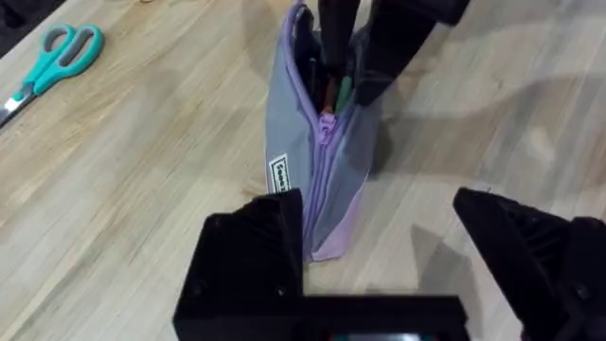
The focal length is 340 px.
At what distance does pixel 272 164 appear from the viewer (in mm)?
294

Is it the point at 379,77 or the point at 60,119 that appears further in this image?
the point at 60,119

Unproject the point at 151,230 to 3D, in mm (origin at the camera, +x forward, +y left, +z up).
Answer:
(331, 143, -54)

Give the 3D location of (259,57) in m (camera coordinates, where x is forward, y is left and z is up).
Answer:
(0.401, 0.047, 0.136)

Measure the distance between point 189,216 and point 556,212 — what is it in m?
0.340

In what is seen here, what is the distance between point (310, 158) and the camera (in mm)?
249

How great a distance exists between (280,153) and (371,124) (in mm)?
78

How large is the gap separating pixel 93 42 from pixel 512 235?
465 mm

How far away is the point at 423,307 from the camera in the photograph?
0.397ft

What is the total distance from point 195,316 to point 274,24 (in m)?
0.371

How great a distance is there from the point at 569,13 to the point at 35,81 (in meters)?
0.619

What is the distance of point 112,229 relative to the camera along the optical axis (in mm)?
334

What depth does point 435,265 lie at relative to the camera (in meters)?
0.302

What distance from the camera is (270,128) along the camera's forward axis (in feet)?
0.969

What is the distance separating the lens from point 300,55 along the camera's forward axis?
33.4 cm

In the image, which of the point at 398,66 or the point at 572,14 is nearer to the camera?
the point at 398,66

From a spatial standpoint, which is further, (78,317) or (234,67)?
(234,67)

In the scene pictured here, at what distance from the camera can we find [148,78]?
40.0 centimetres

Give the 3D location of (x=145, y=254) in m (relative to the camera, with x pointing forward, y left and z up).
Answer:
(0.323, 0.145, -0.075)

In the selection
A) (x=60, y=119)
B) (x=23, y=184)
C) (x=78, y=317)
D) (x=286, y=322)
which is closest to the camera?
(x=286, y=322)

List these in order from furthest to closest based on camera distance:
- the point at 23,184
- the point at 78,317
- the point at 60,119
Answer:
the point at 60,119 → the point at 23,184 → the point at 78,317

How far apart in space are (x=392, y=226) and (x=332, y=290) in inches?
3.11

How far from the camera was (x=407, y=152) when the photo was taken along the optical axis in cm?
34.4
